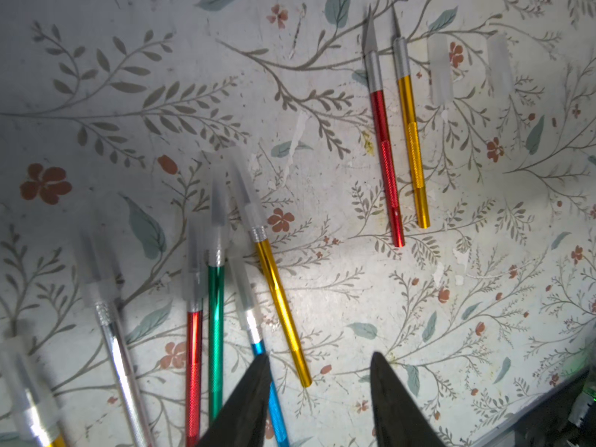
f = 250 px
Of the two, the spot at <481, 138> and the spot at <182, 24>, which is closest to the camera?
spot at <182, 24>
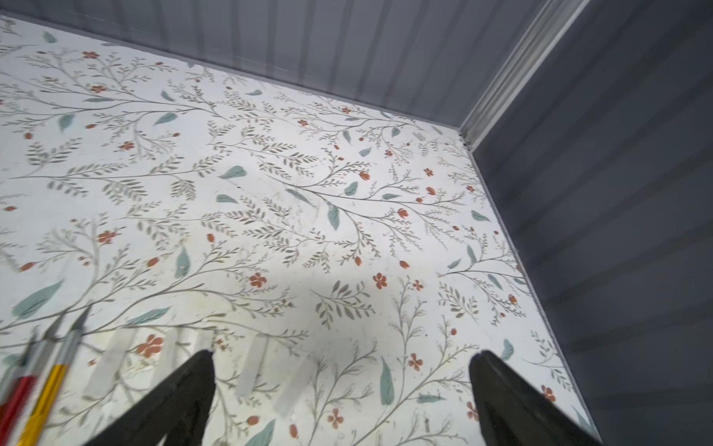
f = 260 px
Of the two, the spot at <587, 215> and the spot at <233, 194>, which is closest to the camera?
spot at <233, 194>
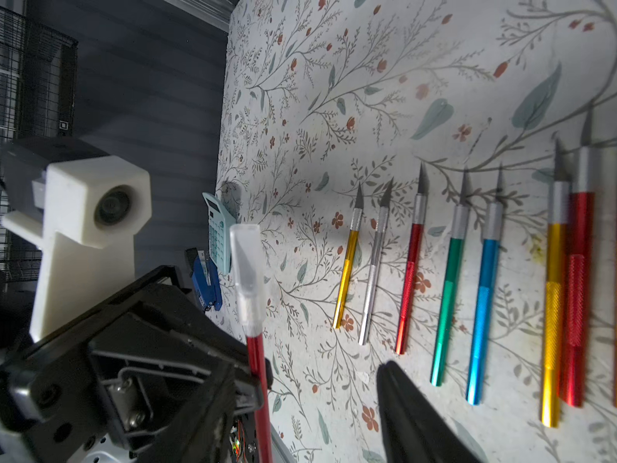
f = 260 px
Of the two, the spot at <393, 408> and the spot at <20, 438>, which is closest to the camera?
spot at <393, 408>
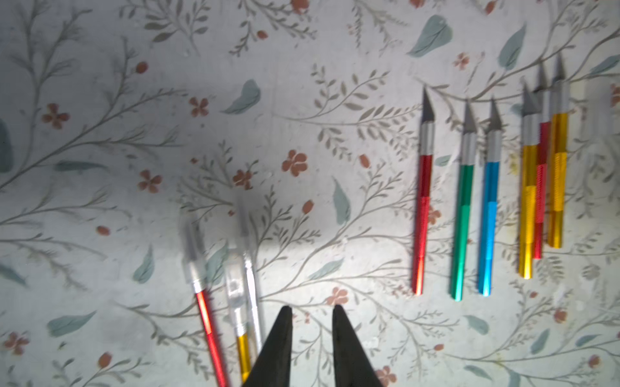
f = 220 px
Of the two, the spot at <519, 371> and the spot at <500, 137>, which is closest to the camera?
spot at <500, 137>
